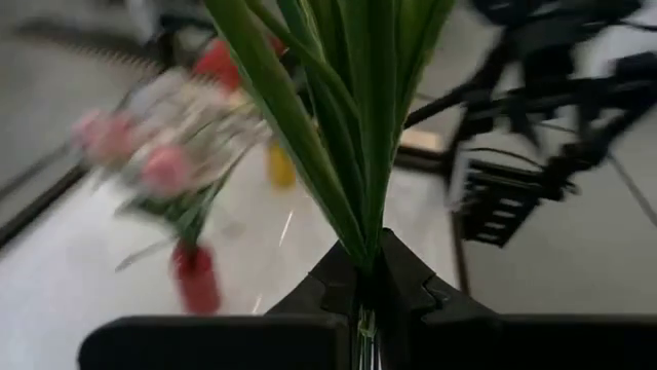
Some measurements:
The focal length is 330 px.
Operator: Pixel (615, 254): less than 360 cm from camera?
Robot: Yes.
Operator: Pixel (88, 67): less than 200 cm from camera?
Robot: No.
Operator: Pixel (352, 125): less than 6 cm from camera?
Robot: No.
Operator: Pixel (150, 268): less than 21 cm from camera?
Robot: No.
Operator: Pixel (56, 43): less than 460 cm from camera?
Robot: Yes.
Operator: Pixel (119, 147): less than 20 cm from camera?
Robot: No.
